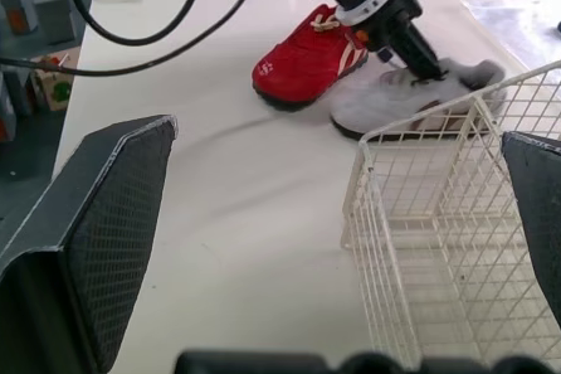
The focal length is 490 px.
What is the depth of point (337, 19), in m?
0.437
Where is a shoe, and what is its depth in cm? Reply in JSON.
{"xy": [321, 52], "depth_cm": 46.7}
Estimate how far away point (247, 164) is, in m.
0.405
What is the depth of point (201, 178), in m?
0.390
